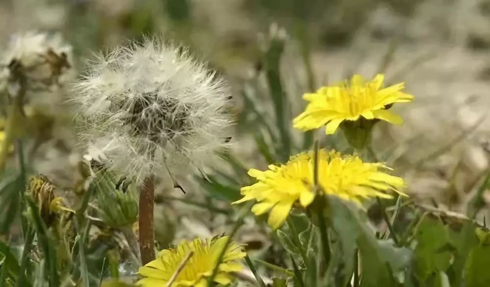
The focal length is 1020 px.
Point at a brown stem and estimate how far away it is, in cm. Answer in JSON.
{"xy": [146, 220], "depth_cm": 22.3}
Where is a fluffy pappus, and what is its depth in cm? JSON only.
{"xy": [151, 110], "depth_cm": 22.4}
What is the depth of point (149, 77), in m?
0.233
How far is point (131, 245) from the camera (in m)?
0.248
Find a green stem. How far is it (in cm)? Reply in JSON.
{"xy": [323, 231], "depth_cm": 20.1}
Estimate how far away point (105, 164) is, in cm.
23.0
